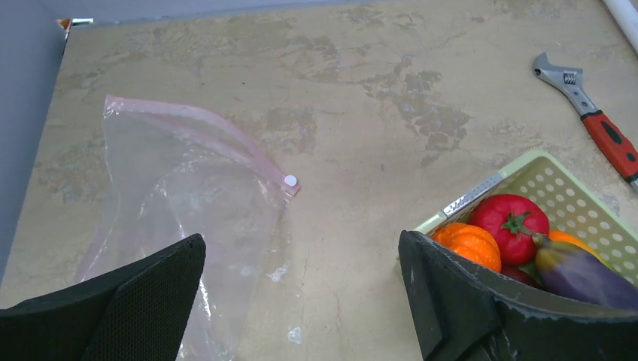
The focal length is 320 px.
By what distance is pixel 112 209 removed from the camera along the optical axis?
411mm

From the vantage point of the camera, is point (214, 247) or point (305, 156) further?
point (305, 156)

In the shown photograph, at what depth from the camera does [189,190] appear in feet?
1.383

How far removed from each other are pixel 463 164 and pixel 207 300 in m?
0.366

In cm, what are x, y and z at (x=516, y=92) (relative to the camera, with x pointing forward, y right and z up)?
(48.8, 29.3, 13.9)

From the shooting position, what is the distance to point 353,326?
35.5 centimetres

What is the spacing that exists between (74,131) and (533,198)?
622 mm

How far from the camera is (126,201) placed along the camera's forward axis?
0.415 meters

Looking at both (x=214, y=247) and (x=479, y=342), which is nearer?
(x=479, y=342)

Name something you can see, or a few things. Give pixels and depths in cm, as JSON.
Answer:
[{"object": "zip-top bag", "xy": [188, 203], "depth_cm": 41.4}, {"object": "adjustable wrench", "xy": [590, 113], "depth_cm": 45.5}, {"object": "small white slider", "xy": [290, 180], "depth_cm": 42.0}]

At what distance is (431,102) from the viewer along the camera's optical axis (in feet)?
1.575

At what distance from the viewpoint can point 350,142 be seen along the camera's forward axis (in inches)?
17.77

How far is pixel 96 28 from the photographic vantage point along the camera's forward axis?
546 millimetres

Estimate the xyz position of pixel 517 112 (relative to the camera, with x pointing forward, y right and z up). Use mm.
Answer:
(473, 286, 105)

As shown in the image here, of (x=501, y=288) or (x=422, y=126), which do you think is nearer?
(x=501, y=288)

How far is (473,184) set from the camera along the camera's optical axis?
16.70 inches

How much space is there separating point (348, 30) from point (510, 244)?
414mm

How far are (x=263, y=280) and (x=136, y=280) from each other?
303 mm
